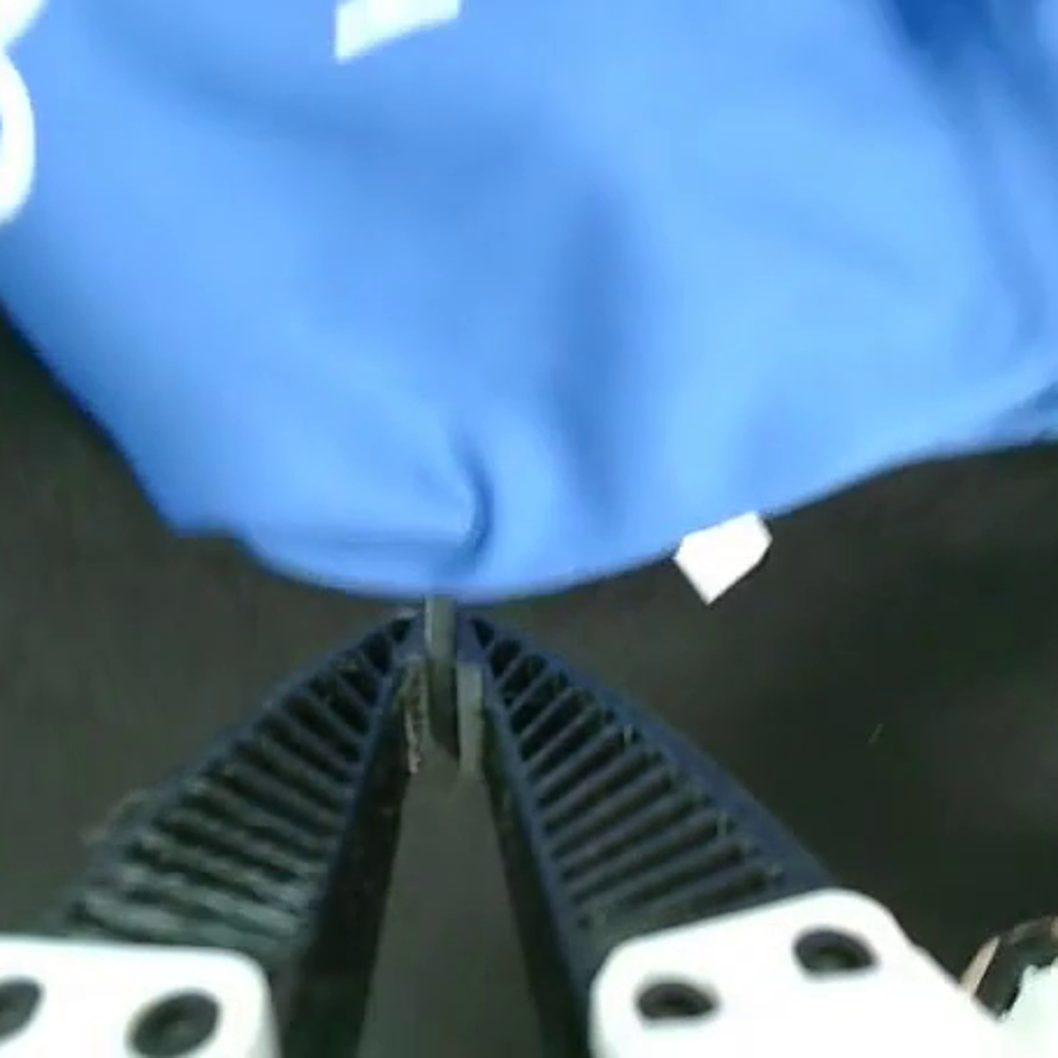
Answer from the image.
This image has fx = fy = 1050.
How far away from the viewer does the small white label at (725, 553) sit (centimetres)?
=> ~19.0 centimetres.
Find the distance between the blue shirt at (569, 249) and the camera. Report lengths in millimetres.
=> ~172 millimetres.
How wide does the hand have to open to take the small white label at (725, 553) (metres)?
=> ~0.011 metres.
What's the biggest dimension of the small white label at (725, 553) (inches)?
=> ~0.7 inches.
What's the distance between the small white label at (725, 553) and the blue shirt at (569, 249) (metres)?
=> ~0.061 metres.
